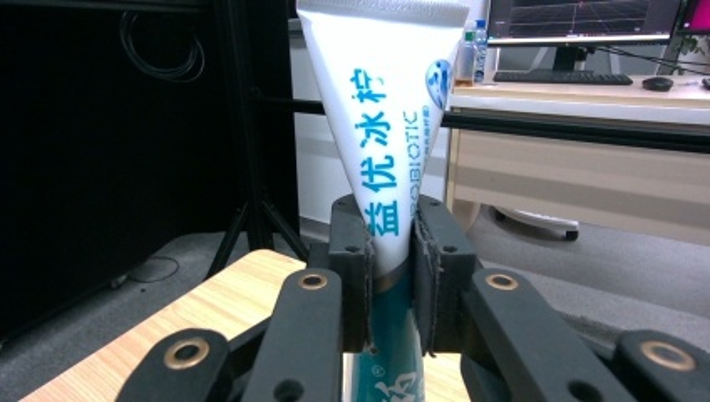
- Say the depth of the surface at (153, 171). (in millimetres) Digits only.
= 1346
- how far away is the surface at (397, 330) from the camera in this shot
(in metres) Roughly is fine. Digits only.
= 0.09
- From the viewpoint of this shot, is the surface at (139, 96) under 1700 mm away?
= Yes.
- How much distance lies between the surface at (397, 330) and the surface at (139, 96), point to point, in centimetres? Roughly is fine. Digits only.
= 139
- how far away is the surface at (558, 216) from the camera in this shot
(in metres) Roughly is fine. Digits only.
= 1.24
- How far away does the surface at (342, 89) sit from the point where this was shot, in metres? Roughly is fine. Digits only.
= 0.09
